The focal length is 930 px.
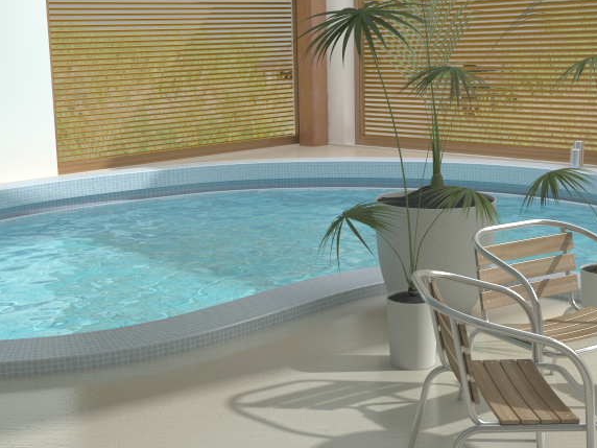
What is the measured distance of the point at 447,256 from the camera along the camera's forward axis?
491 cm

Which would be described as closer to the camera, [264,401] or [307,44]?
[264,401]

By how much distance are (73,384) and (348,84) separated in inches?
380

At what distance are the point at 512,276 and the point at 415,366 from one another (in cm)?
93

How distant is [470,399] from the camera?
2.87 m

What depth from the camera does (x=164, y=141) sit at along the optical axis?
731 inches

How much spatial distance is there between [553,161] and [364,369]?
24.9 feet

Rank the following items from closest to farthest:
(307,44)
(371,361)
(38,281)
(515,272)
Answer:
(515,272), (371,361), (38,281), (307,44)

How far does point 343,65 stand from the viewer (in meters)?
13.2

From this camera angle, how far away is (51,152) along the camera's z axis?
35.7ft

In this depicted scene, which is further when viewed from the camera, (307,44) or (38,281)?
(307,44)

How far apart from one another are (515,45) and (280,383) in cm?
852

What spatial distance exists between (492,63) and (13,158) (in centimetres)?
610

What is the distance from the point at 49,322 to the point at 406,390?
114 inches

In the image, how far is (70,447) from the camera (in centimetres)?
357

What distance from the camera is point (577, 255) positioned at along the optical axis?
7646mm

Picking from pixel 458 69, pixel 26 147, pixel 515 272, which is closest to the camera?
pixel 515 272

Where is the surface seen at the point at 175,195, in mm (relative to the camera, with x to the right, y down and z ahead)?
(-1468, -337, 11006)

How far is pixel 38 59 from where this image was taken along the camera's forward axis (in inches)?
418

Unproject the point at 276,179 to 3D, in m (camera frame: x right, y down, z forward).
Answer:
(-0.28, -0.55, 11.42)

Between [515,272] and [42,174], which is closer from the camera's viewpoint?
[515,272]

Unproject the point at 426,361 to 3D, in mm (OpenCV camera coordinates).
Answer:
(594, 642, 4362)

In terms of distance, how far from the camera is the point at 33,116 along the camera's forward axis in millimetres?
10669
